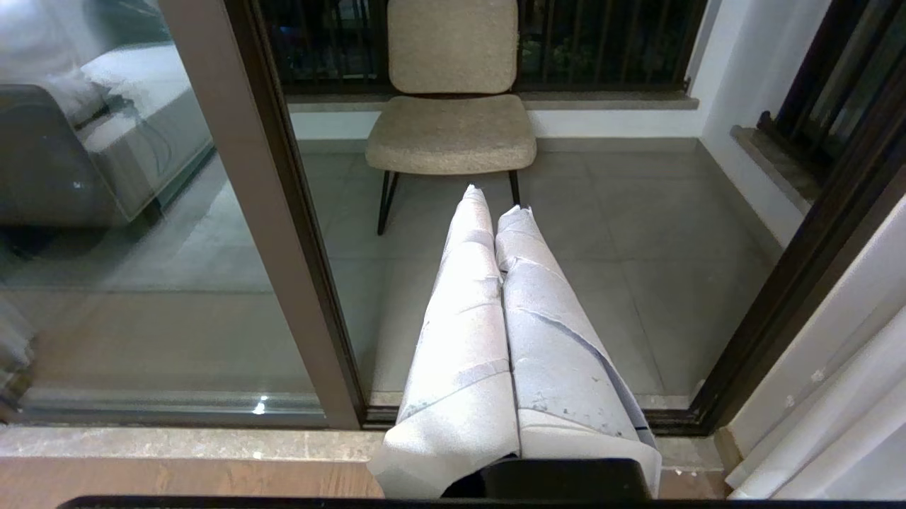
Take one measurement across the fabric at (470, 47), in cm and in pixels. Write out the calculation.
True size ≈ 51.2 cm
Opposite edges: (388, 47), (516, 47)
Apparent size = 516 − 388 = 128 px
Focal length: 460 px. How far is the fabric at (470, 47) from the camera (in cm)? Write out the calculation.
Depth = focal length × true size / apparent size = 460 × 51.2 / 128 = 184.0 cm
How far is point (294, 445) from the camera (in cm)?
117.3
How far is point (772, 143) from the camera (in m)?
1.729
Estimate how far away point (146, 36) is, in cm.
52.2
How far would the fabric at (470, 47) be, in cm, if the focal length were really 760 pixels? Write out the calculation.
Depth = focal length × true size / apparent size = 760 × 51.2 / 128 = 304.0 cm
